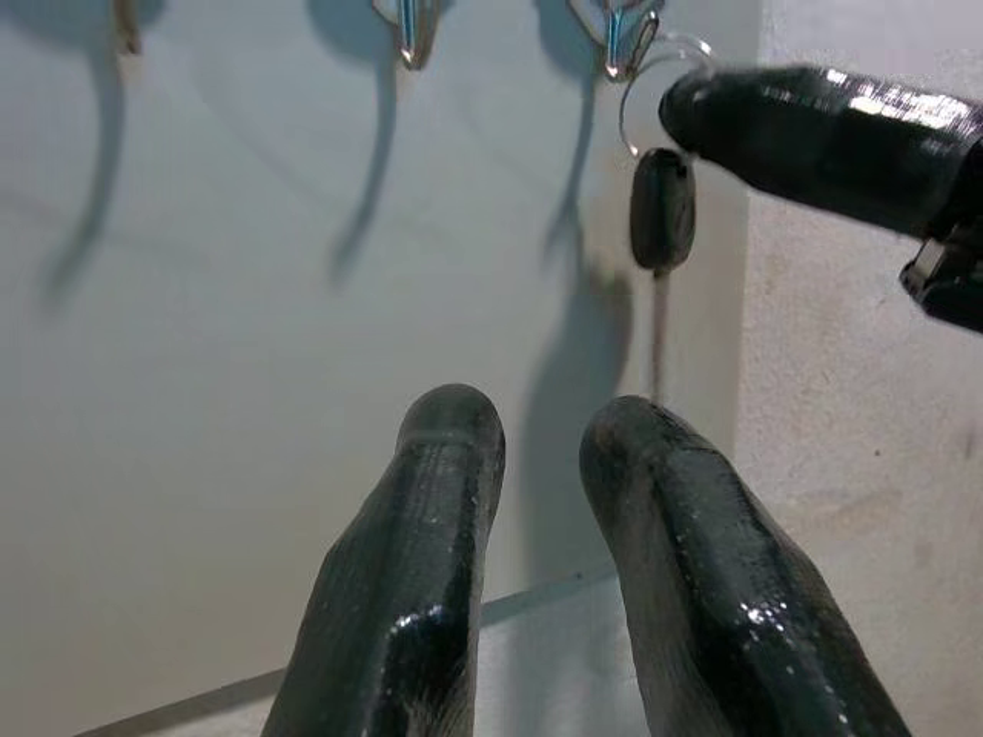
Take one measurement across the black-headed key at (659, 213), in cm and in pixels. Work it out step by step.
Actual span ≈ 1.8 cm
Endpoints: (630, 213), (695, 213)
Apparent span = 695 − 630 = 65 px
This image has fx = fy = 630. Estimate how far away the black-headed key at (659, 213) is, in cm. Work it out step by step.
Depth = focal length × actual span / apparent span = 630 × 1.8 / 65 = 17.4 cm
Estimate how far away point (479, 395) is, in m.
0.10
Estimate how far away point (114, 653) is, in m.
0.16
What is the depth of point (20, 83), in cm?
12.8
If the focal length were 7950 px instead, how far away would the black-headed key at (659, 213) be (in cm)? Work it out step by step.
Depth = focal length × actual span / apparent span = 7950 × 1.8 / 65 = 220.2 cm
